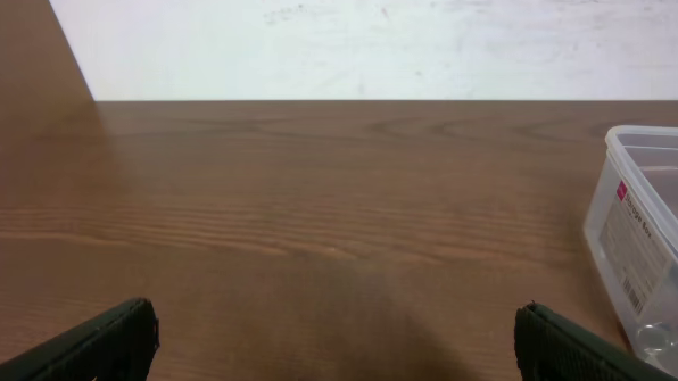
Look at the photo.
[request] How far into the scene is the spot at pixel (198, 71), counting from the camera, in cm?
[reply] It's roughly 60.6 centimetres from the lens.
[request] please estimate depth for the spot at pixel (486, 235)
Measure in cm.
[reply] The depth is 34.0 centimetres.
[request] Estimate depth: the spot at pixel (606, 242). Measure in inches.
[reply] Depth: 11.1 inches.
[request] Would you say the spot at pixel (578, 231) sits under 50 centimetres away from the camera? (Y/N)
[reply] Y.
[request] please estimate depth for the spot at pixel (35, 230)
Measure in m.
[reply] The depth is 0.380 metres.
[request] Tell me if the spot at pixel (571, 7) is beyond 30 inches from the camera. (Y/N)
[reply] N.
